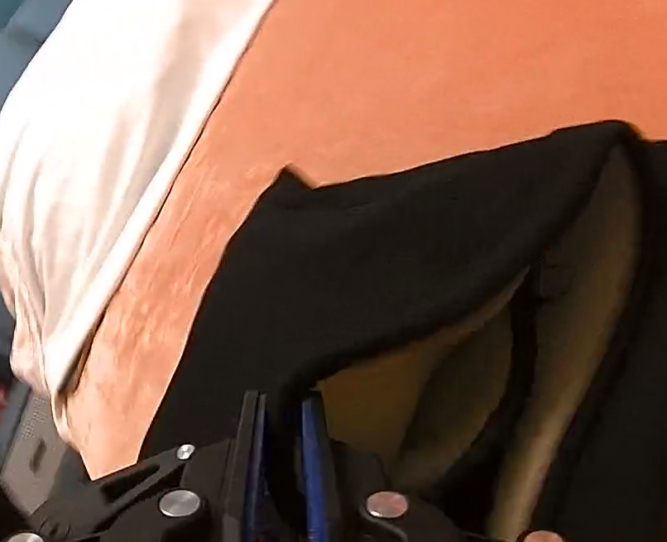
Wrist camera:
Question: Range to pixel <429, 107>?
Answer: approx. 36.2 cm

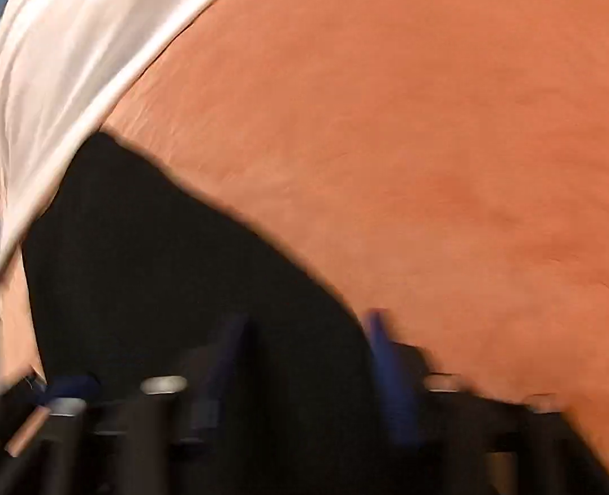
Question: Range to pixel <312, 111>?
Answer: approx. 19.4 cm

